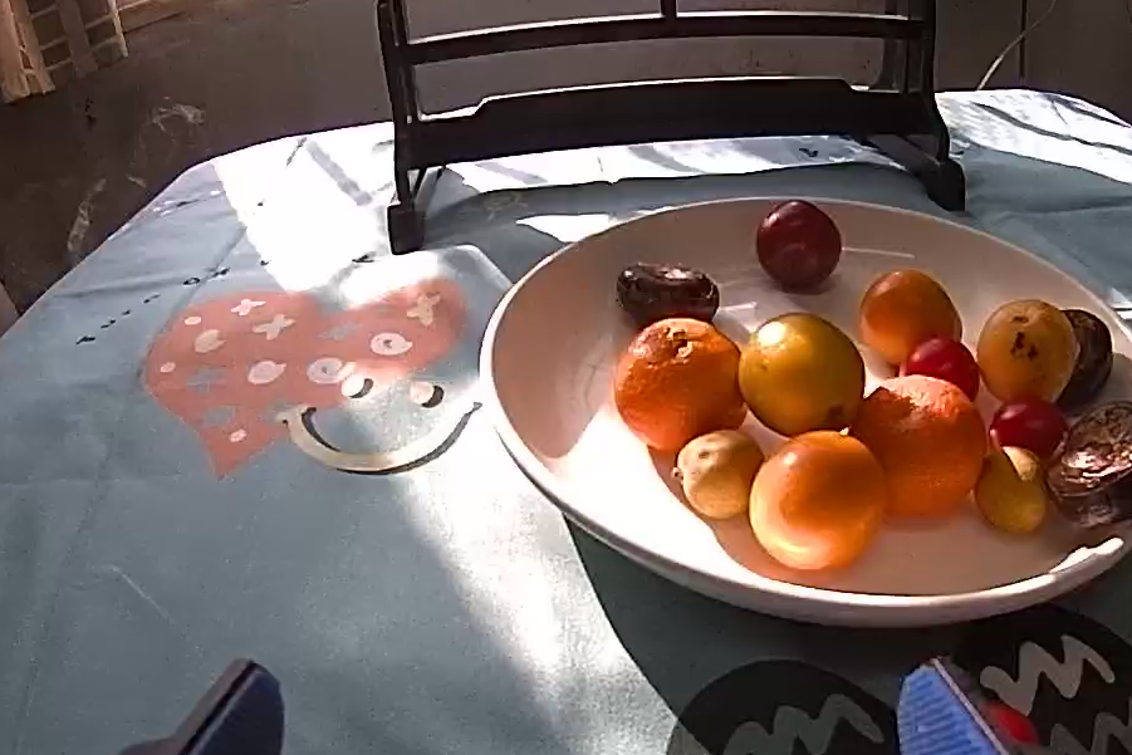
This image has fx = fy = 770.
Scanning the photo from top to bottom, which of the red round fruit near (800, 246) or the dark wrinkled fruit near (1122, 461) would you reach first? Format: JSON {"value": "the red round fruit"}
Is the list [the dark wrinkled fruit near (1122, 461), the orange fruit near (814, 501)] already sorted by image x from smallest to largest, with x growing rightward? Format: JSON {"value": "no"}
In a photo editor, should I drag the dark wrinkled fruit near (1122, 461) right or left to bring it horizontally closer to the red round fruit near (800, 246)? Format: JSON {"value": "left"}
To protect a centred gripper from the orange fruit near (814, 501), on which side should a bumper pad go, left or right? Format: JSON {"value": "right"}
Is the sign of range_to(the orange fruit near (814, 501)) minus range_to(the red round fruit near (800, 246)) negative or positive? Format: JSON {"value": "negative"}
